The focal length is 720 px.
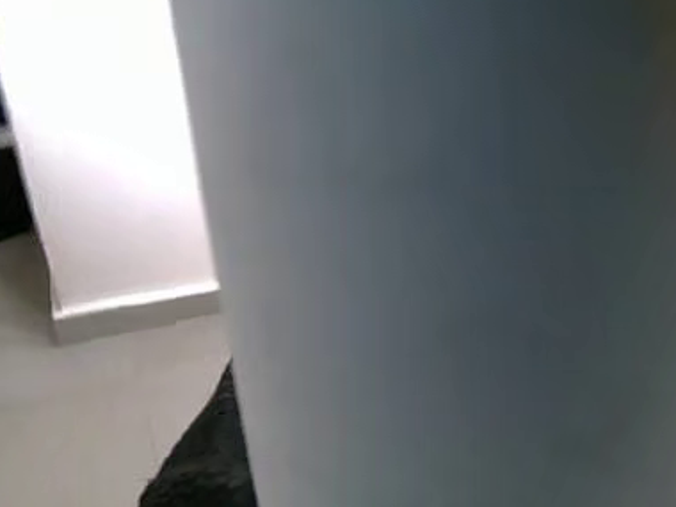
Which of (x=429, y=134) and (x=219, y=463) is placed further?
(x=219, y=463)

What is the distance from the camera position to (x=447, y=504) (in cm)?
5.6

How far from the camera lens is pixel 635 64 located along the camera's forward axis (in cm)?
4.1

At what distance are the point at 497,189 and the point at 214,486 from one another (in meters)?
0.040

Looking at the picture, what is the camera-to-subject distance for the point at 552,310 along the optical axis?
0.156 feet

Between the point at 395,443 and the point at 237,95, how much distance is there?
0.029m

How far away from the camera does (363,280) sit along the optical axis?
5.1 cm

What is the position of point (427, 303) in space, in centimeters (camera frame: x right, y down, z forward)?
(0.6, 0.4, 5.0)

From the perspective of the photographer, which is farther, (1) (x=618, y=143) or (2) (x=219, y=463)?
(2) (x=219, y=463)

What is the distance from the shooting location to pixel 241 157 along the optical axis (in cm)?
5.5

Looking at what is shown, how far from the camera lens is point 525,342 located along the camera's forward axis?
0.161 feet

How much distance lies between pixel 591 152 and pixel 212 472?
0.046 metres

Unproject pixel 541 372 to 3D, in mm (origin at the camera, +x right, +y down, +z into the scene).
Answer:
(14, 9, 50)

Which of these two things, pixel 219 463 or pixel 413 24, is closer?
pixel 413 24

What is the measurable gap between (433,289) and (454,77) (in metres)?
0.014

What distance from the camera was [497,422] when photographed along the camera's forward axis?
0.052 meters

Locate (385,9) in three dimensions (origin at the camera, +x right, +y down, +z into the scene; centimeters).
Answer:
(0.3, -1.5, 4.5)

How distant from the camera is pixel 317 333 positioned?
5.5cm

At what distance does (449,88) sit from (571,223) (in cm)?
1.2

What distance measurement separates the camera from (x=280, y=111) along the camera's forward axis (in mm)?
51
